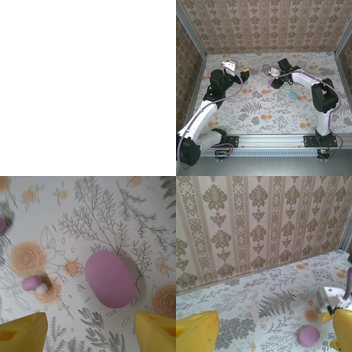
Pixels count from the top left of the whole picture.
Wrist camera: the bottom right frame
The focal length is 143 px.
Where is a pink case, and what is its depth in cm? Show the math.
Position in the image: (309, 336)
Endpoints: (299, 342), (318, 330)
Apparent span = sqrt((318 - 299)^2 + (342 - 330)^2) = 22 px
True span ≈ 6.2 cm
Distance = focal length * true span / apparent span = 143 * 6.2 / 22 = 40.3 cm
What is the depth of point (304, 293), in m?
0.53
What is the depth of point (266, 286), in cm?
54.7
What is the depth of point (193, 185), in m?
0.38
